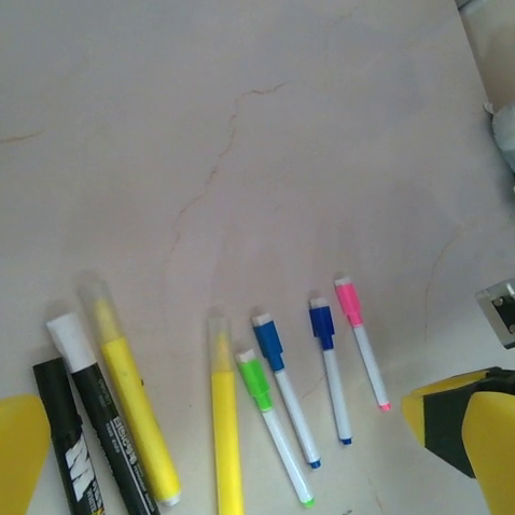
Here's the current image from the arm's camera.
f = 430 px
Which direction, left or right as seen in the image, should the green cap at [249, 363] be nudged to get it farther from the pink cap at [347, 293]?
left
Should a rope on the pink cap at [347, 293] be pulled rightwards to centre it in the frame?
no
